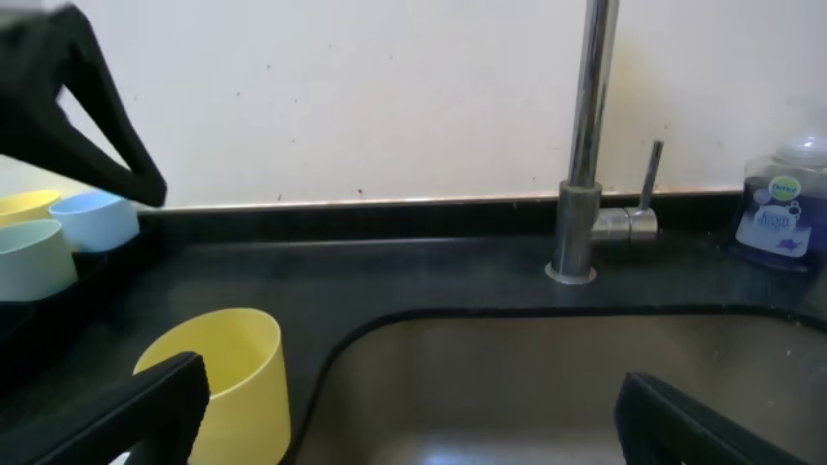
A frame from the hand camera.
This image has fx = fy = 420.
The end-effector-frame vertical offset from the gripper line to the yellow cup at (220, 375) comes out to 12.7 centimetres down.
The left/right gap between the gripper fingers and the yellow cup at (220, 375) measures 12.2 centimetres to the left.
